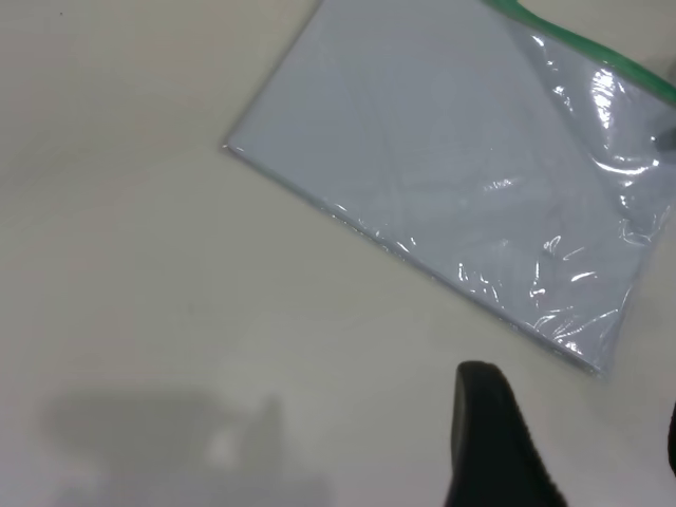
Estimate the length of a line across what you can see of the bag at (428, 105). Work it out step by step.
Physical size ≈ 31.4 cm
Edges: (303, 29), (651, 241)
Apparent size = √((651 - 303)² + (241 - 29)²) = 407 px
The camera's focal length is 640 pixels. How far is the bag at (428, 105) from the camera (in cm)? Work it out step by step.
Depth = focal length × physical size / apparent size = 640 × 31.4 / 407 = 49.4 cm
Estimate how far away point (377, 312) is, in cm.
45.7
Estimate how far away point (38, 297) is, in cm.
41.2
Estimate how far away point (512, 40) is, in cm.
53.0
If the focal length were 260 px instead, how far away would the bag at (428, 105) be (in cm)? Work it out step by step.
Depth = focal length × physical size / apparent size = 260 × 31.4 / 407 = 20.1 cm
